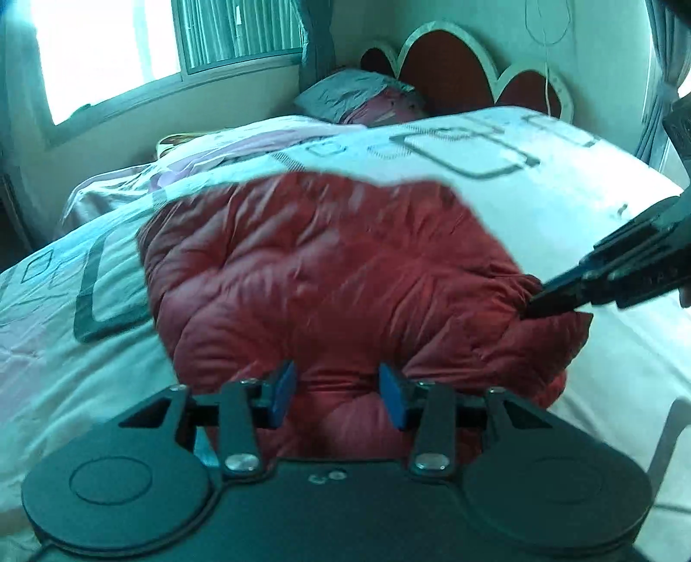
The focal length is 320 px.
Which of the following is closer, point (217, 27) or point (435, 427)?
point (435, 427)

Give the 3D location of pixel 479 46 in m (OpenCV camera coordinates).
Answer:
(0.602, -1.069, 1.017)

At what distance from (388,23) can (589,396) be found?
2.021 meters

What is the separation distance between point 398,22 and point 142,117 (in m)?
1.469

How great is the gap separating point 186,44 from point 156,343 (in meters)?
1.777

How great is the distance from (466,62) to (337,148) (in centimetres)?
122.2

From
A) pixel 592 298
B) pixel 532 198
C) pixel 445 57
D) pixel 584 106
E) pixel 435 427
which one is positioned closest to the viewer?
pixel 435 427

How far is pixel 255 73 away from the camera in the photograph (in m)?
1.449

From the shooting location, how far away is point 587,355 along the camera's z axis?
0.204 metres

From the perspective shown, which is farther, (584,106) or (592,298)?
(584,106)

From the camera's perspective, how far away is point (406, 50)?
1346 millimetres

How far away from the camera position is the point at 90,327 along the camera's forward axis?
0.811 ft

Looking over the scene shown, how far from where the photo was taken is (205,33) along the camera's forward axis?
1205mm

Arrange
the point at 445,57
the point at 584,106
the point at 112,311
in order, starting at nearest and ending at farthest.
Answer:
the point at 112,311 → the point at 584,106 → the point at 445,57

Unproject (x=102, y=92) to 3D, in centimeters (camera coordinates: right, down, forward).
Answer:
(-124.5, -103.6, 108.8)

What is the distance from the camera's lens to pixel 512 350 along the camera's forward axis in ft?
0.440

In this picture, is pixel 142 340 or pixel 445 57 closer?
pixel 142 340

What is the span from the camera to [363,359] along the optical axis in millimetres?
151

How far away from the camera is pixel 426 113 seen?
140.4 centimetres

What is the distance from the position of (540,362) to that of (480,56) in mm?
1498

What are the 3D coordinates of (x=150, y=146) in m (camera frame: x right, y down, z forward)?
(-0.985, -0.744, 1.329)

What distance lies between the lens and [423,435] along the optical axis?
7.2 cm

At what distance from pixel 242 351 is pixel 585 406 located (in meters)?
0.233
